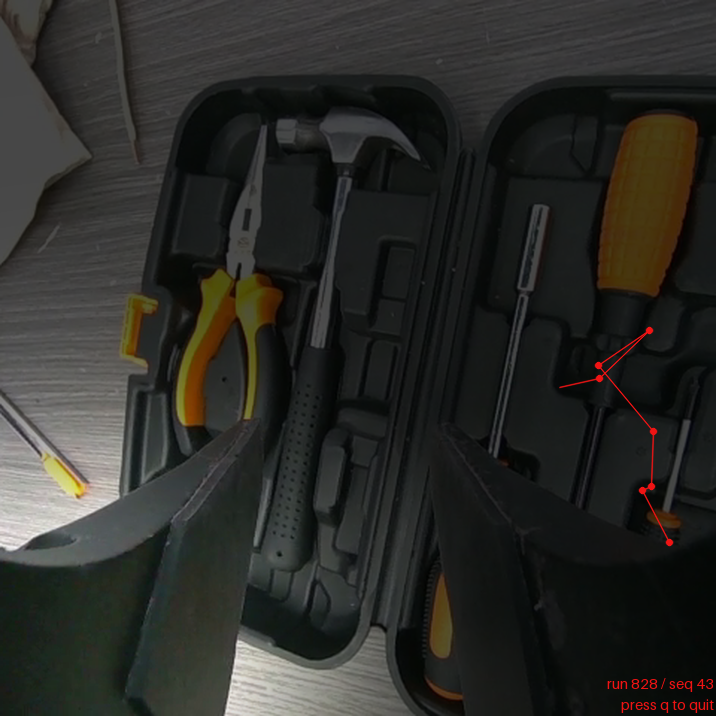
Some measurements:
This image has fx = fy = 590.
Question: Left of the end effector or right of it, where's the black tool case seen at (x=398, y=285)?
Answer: Right

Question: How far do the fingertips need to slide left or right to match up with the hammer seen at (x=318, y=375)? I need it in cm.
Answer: 1.4cm left

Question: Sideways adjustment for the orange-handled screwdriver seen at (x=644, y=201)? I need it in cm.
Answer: 10.3cm right

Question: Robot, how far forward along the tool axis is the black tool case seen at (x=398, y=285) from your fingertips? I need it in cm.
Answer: 10.5cm

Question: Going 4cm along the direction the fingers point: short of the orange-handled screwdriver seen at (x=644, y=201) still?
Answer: Yes

